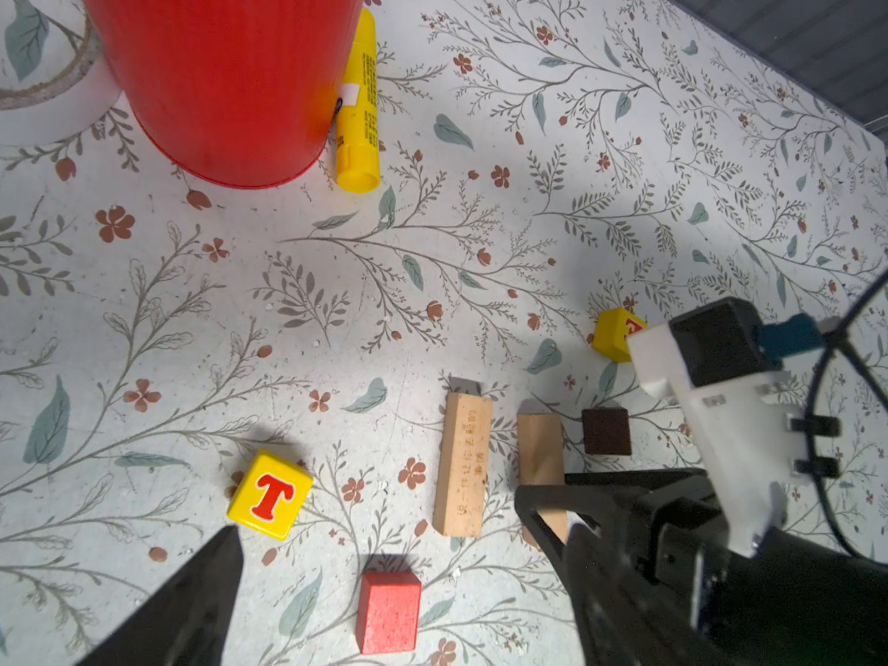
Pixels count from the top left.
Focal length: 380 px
Looking at this frame, how far are the fingertips from the red cube seen at (389, 603)?
Answer:
About 128 millimeters straight-line.
